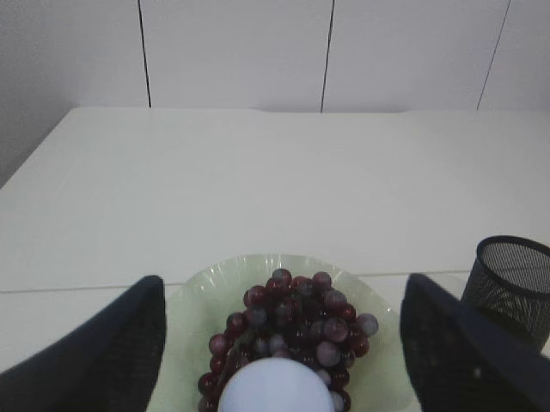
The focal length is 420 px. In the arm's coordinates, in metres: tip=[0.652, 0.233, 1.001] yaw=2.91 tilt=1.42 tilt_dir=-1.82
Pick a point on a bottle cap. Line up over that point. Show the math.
Bottle cap: at (278, 387)
Spot straight below the gripper: (271, 401)
Gap right in the picture ≈ 0.002 m
Gap up in the picture ≈ 0.005 m
Picture right, in the arm's axes = (cos(yaw), sin(yaw)) = (cos(2.91), sin(2.91)) = (-0.973, 0.230)
Picture up, in the arm's axes = (-sin(yaw), cos(yaw)) = (-0.230, -0.973)
Move = gap right · picture right + gap up · picture up = 0.002 · (-0.973, 0.230) + 0.005 · (-0.230, -0.973) = (-0.003, -0.004) m
Target = tip + move = (0.652, 0.233) + (-0.003, -0.004) = (0.649, 0.229) m
Distance to move = √((-0.003)² + (-0.004)²) = 0.005 m
Lined up before moving (within 0.02 m)? 0.005 < 0.02, so yes
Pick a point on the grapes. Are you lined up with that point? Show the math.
Grapes: at (296, 323)
Spot straight below the gripper: (271, 401)
Gap right in the picture ≈ 0.029 m
Gap up in the picture ≈ 0.165 m
Picture right, in the arm's axes = (cos(yaw), sin(yaw)) = (cos(2.91), sin(2.91)) = (-0.973, 0.230)
Picture up, in the arm's axes = (-sin(yaw), cos(yaw)) = (-0.230, -0.973)
Move = gap right · picture right + gap up · picture up = 0.029 · (-0.973, 0.230) + 0.165 · (-0.230, -0.973) = (-0.066, -0.154) m
Target = tip + move = (0.652, 0.233) + (-0.066, -0.154) = (0.586, 0.079) m
Distance to move = √((-0.066)² + (-0.154)²) = 0.168 m
Lined up (within 0.02 m)? 0.168 ≥ 0.02, so no
